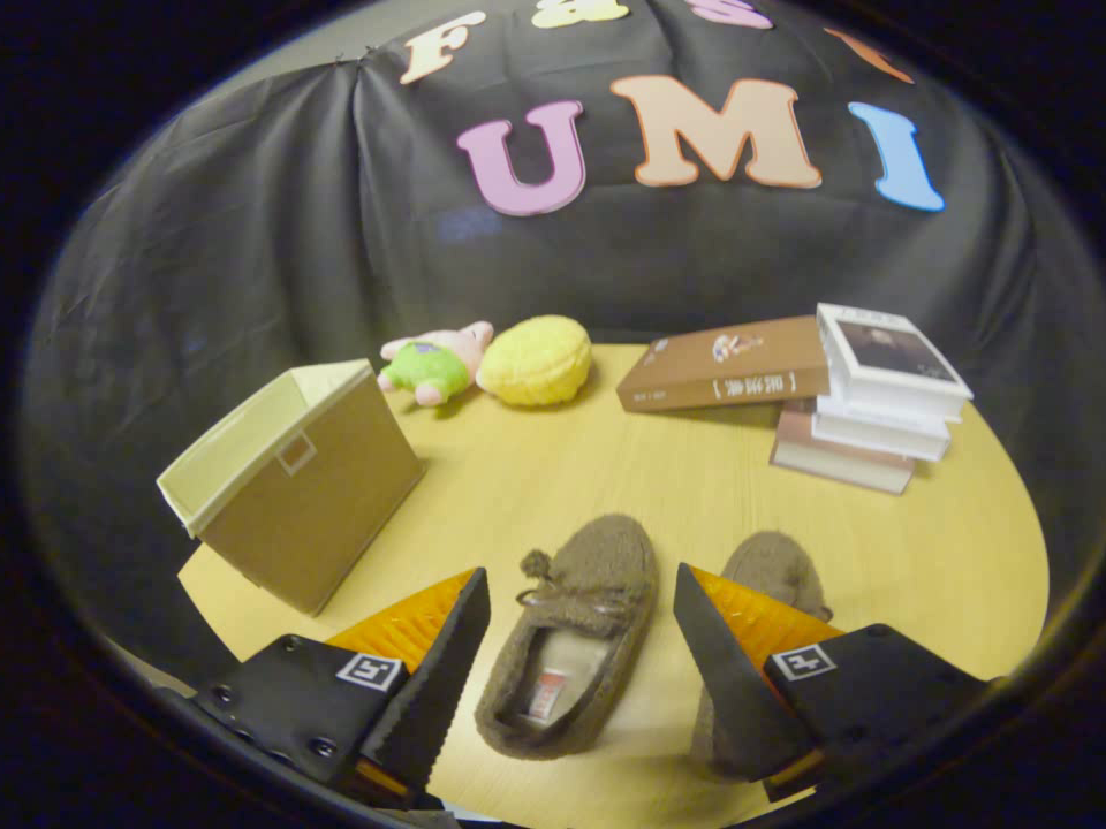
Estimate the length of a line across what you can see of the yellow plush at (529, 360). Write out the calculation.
Actual size ≈ 15.2 cm
Endpoints: (482, 360), (590, 360)
Size in pixels = 590 - 482 = 108 px
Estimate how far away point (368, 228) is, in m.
0.720
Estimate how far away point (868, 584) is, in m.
0.224
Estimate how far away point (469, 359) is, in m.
0.581
